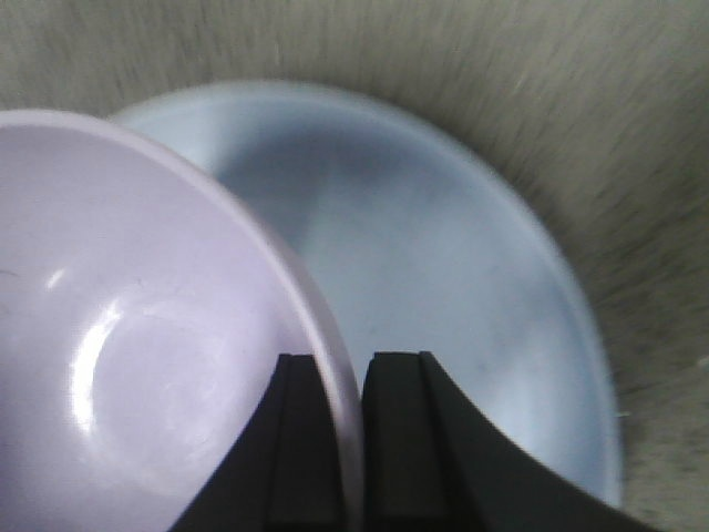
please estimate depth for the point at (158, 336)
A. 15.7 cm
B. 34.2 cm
A. 15.7 cm
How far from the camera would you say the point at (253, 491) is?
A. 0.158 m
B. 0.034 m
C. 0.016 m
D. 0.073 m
D. 0.073 m
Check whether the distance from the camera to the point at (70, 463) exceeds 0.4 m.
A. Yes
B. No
B. No
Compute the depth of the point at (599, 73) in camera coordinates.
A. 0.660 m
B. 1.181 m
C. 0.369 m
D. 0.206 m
D. 0.206 m
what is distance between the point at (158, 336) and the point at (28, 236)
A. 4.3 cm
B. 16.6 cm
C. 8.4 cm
A. 4.3 cm
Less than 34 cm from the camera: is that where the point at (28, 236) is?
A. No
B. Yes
B. Yes
